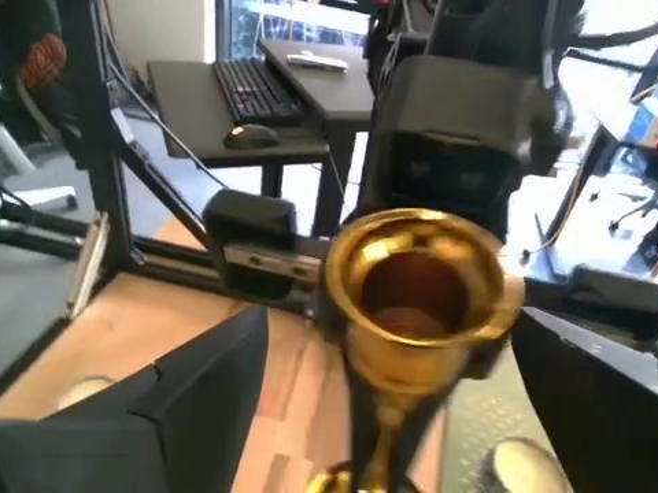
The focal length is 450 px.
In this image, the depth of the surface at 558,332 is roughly 9 cm.
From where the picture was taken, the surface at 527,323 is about 10 cm away.
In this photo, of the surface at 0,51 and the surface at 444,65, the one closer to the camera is the surface at 444,65.
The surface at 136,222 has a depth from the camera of 69 cm.
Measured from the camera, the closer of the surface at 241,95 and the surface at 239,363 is the surface at 239,363.
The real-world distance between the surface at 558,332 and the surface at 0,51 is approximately 202 cm.
